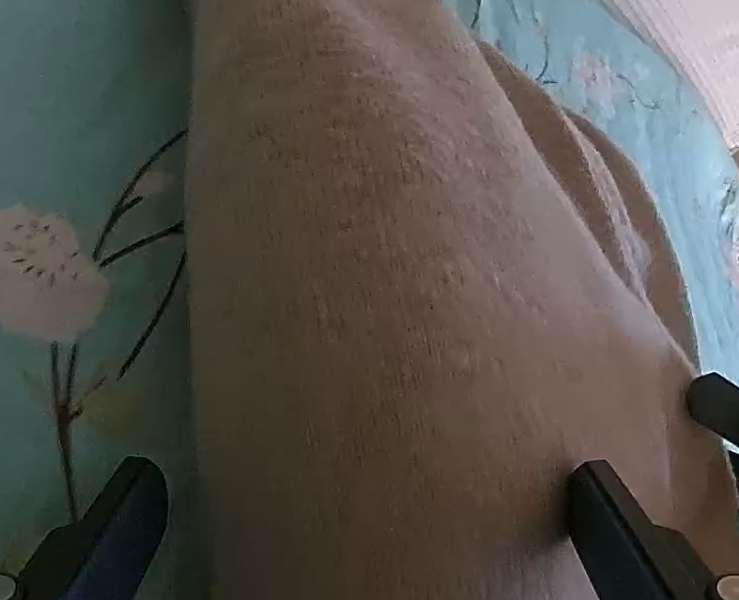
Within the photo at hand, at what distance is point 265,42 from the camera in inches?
4.89

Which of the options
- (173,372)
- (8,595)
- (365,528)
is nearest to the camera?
(8,595)

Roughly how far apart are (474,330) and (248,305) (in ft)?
0.134

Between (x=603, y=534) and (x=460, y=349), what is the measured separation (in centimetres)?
4.2

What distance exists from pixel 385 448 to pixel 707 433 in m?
0.145

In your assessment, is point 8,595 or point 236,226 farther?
point 236,226

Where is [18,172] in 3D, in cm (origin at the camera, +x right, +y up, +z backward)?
(-8.5, 3.1, -12.8)

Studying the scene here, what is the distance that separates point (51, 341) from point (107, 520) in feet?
0.177

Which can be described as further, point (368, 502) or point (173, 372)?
point (173, 372)

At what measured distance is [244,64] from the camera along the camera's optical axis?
0.123 m

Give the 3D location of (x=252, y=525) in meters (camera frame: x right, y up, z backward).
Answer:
(-0.020, -0.038, -0.095)

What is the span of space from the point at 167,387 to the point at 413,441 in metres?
0.068

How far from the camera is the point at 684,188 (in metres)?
0.505

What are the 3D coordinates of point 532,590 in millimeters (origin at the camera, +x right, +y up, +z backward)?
(29, -52, -98)

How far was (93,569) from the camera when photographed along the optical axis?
7.7cm

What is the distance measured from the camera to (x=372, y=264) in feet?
0.350

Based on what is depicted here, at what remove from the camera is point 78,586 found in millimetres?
72

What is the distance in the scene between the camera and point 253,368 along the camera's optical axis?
0.338 ft

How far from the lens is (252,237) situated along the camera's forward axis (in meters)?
0.110

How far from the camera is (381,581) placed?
88mm

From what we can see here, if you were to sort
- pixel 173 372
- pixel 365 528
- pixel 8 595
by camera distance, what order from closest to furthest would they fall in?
pixel 8 595, pixel 365 528, pixel 173 372

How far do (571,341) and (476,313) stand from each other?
34 millimetres
